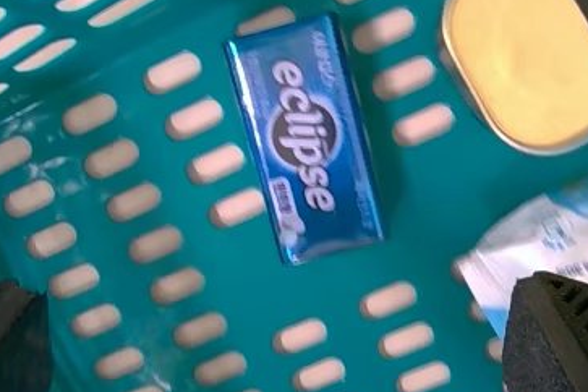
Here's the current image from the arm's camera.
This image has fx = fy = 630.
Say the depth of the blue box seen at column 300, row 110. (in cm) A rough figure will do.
About 21 cm
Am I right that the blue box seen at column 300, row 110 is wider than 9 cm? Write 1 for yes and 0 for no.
0
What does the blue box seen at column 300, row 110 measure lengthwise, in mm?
About 76 mm
